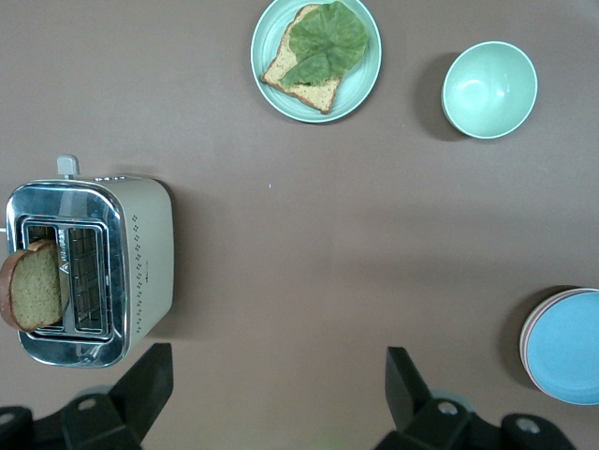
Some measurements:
Question: How far is the toaster @ (109, 224) laterally from where the fingertips are? I need it in millimetres.
Answer: 229 millimetres to the left

Question: The toaster @ (109, 224) — how far ahead of the fingertips along the approach axis? I need it in millimetres.
Answer: 286 millimetres

